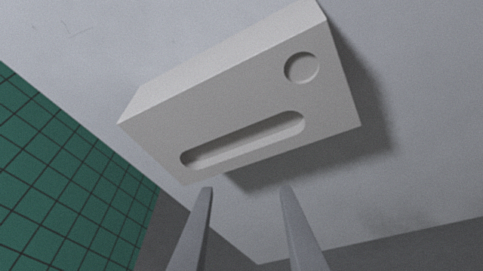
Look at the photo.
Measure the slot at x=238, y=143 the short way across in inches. 0.9 inches
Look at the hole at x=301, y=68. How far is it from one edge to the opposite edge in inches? 0.8 inches
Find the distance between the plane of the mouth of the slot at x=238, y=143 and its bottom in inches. 0.4 inches
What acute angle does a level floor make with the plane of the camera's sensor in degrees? 41 degrees
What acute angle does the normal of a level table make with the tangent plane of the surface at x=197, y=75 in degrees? 0 degrees
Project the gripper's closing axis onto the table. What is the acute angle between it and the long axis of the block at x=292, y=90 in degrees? 28 degrees
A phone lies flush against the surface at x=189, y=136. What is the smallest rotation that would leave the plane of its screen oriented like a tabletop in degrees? 0 degrees
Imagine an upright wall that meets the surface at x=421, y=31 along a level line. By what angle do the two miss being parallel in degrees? 90 degrees
